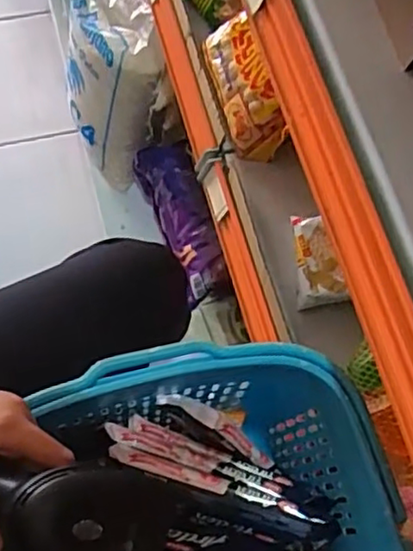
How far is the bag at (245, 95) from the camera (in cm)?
63.3
